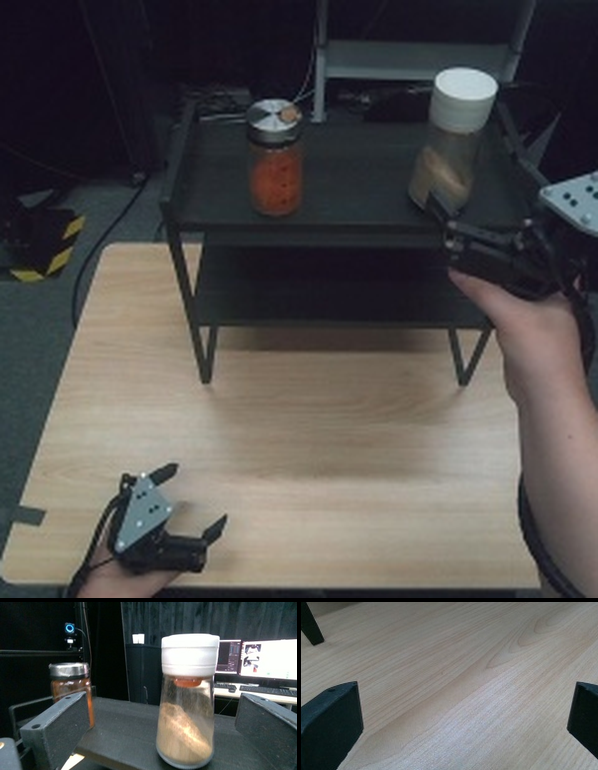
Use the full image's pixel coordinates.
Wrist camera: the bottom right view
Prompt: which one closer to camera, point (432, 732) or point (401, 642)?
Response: Point (432, 732).

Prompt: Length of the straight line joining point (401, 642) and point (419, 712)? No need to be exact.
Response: Approx. 7cm.

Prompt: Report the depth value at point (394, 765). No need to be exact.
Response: Approx. 10cm.

